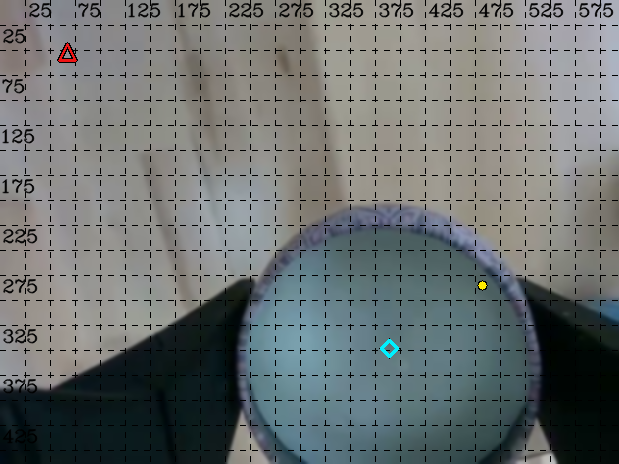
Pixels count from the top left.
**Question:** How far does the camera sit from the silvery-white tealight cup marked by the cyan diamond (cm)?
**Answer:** ~8.3 cm.

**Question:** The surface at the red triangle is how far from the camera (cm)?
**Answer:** ~33.3 cm.

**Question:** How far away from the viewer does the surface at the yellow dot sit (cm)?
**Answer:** ~7.6 cm.

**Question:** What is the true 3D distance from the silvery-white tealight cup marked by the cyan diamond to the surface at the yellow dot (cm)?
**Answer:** ~2.2 cm.

